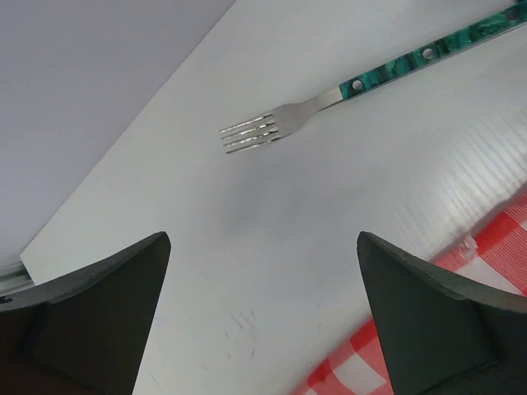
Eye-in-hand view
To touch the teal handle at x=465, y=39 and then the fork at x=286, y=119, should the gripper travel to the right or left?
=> left
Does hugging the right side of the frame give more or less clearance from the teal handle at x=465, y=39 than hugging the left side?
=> less
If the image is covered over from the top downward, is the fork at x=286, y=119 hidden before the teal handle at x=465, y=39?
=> no
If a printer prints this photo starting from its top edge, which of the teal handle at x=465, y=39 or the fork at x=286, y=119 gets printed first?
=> the teal handle
